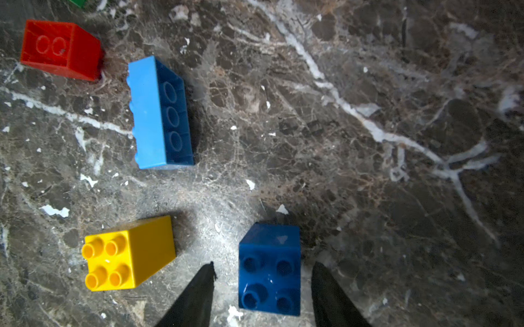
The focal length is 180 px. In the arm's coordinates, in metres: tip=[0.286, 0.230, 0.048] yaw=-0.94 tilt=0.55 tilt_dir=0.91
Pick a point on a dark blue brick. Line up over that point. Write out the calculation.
Dark blue brick: at (269, 269)
Going straight down, the gripper lands at: (260, 272)
Offset right in the image ≈ 0.006 m
Offset up in the image ≈ 0.006 m
Image right, in the arm's axes = (cos(yaw), sin(yaw)) = (cos(-0.94), sin(-0.94)) = (0.590, -0.808)
Image up, in the arm's axes = (-sin(yaw), cos(yaw)) = (0.808, 0.590)
Move = offset right * image right + offset up * image up = 0.006 * (0.590, -0.808) + 0.006 * (0.808, 0.590) = (0.008, -0.001) m
Target = tip + move = (0.286, 0.230) + (0.008, -0.001) = (0.294, 0.229) m
Distance to move = sqrt(0.008^2 + (-0.001)^2) = 0.008 m
Lined up before moving (within 0.02 m)? 0.008 < 0.02, so yes
